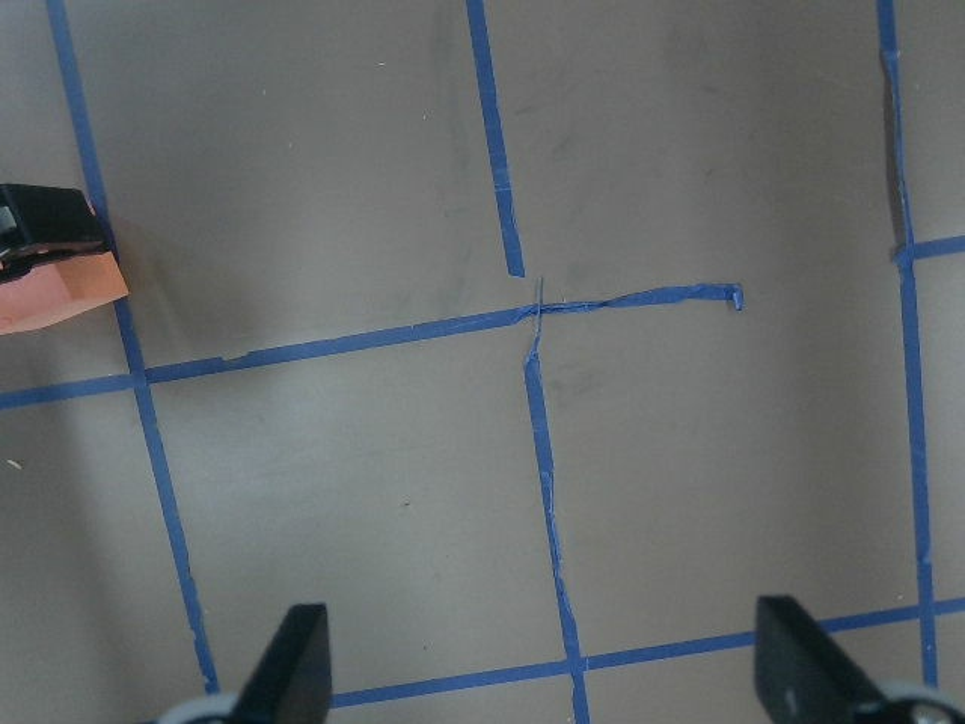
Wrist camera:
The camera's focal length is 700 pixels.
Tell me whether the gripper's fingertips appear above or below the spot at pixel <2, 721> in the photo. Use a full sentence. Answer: The gripper's fingertips appear above the spot at pixel <2, 721> in the photo.
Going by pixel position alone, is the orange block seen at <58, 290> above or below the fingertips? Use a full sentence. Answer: The orange block seen at <58, 290> appears above the fingertips in the photo.
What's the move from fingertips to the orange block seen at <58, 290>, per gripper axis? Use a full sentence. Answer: The hand-frame displacement from the fingertips to the orange block seen at <58, 290> is 24.6 cm left, 7.5 cm up and 22.5 cm forward.
